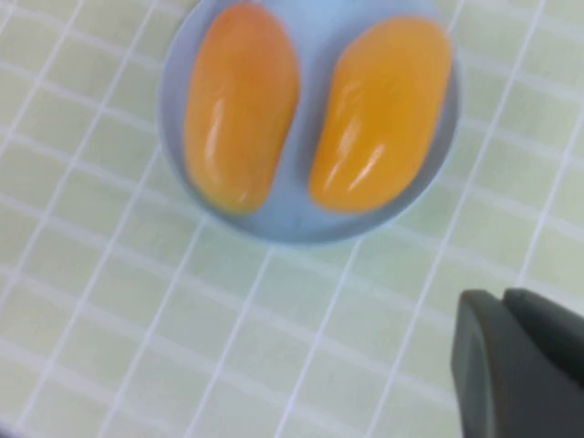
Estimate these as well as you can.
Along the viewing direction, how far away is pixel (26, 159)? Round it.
39 cm
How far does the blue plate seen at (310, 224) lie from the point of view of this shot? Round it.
35 cm
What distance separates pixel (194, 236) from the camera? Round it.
37 cm
